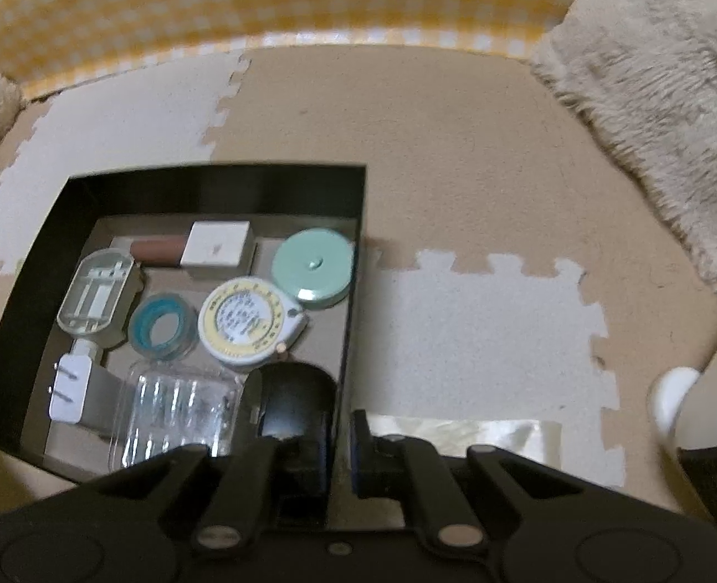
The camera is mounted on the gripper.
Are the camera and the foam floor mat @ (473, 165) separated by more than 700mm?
No.
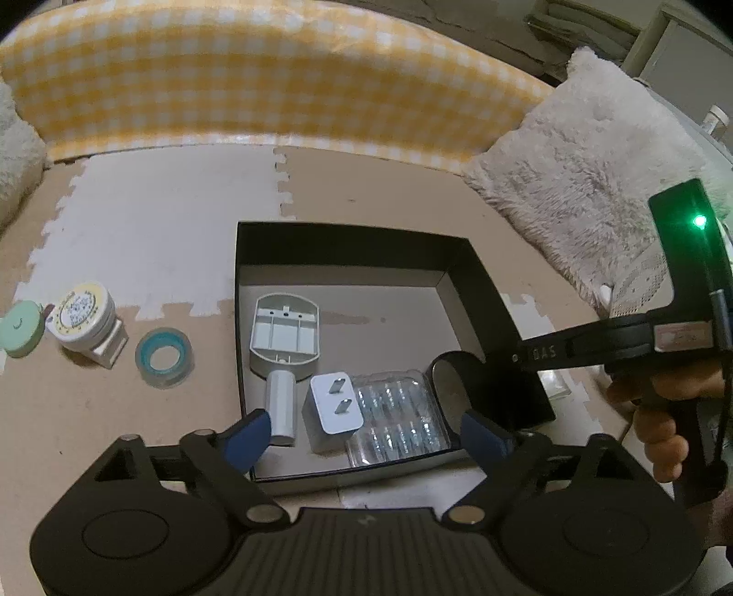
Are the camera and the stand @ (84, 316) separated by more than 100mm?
Yes.
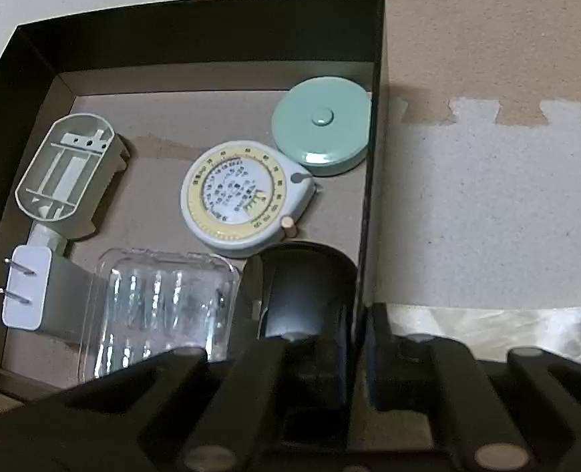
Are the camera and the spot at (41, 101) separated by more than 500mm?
No.
